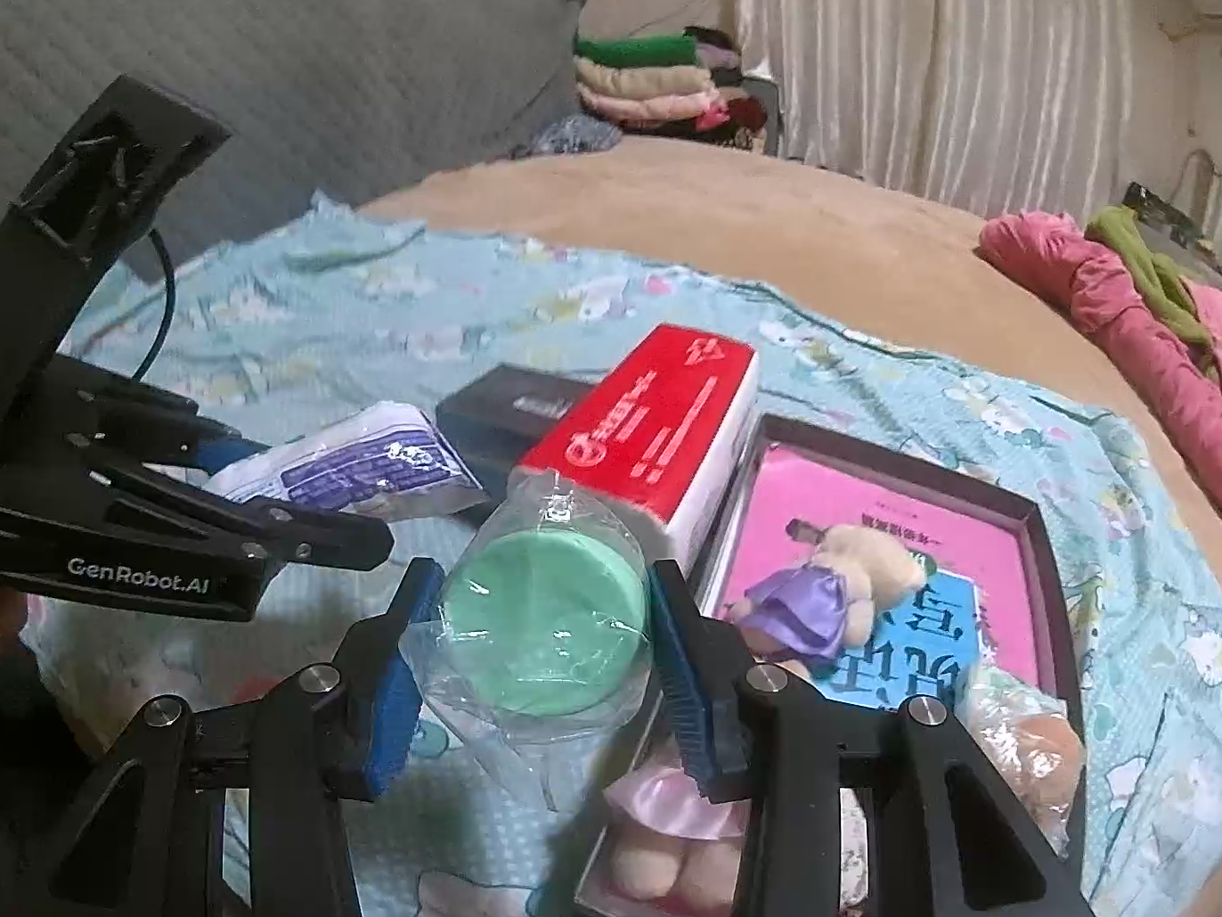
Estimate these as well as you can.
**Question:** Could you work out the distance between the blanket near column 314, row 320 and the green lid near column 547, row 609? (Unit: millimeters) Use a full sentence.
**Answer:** The real-world distance between the blanket near column 314, row 320 and the green lid near column 547, row 609 is approximately 508 mm.

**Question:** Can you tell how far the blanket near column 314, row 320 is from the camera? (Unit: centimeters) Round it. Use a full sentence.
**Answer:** In this image, the depth of the blanket near column 314, row 320 is roughly 52 cm.

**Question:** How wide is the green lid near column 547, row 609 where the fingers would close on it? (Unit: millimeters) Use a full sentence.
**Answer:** A grasp on the green lid near column 547, row 609 requires a jaw opening of about 37 mm.

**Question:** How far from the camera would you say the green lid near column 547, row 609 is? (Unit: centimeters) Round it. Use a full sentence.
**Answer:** The camera is separated from the green lid near column 547, row 609 by 10 cm.

